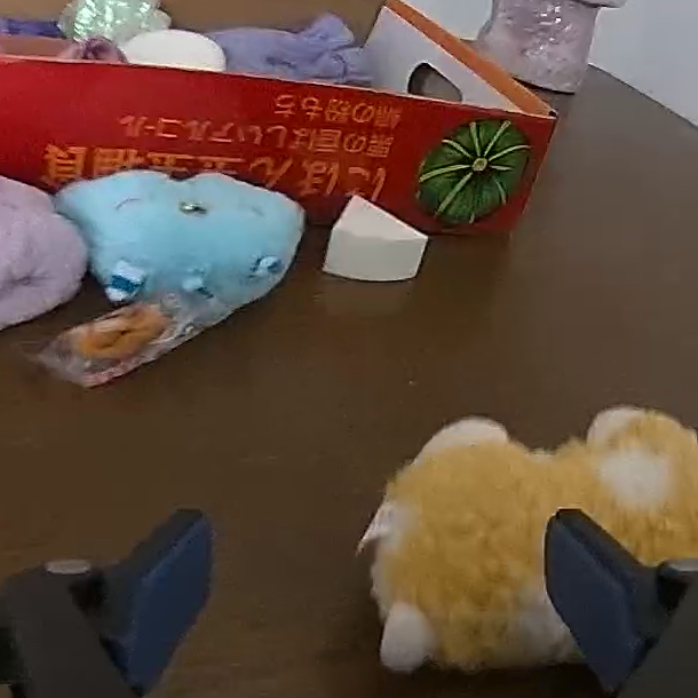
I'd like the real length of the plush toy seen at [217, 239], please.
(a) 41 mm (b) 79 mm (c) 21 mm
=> b
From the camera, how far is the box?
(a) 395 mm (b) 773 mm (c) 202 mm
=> a
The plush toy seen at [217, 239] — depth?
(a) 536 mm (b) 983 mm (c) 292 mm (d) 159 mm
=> c
